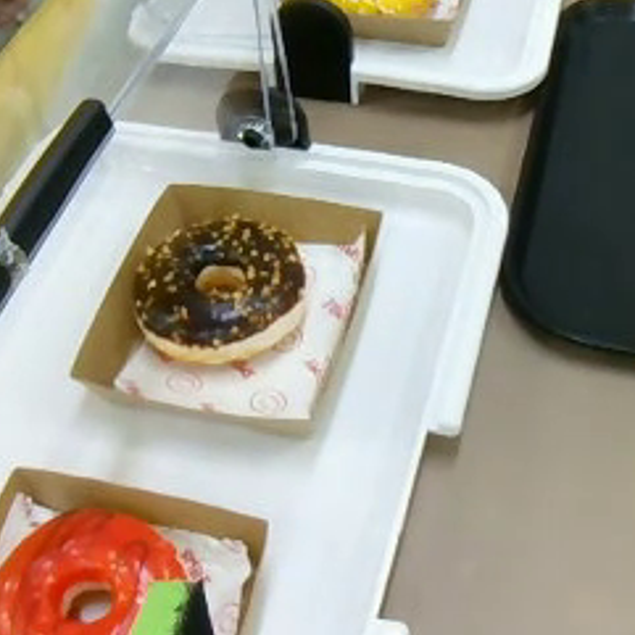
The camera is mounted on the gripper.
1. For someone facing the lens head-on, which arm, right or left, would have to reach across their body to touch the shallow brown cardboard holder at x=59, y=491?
Left
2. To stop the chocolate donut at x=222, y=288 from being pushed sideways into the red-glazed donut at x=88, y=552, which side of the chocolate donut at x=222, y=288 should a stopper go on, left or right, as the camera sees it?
Left
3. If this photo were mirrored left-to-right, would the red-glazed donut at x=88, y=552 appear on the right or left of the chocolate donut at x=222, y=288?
Right
